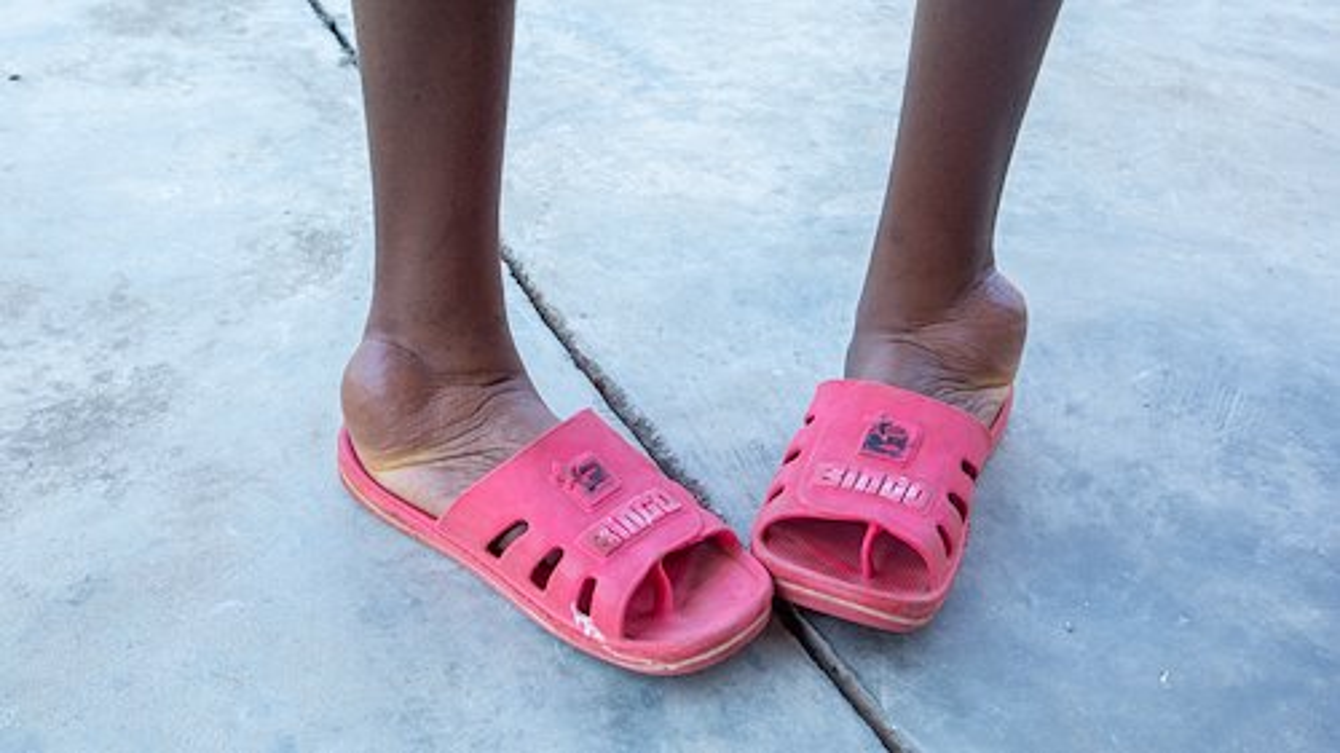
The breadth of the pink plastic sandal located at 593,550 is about 9 centimeters.
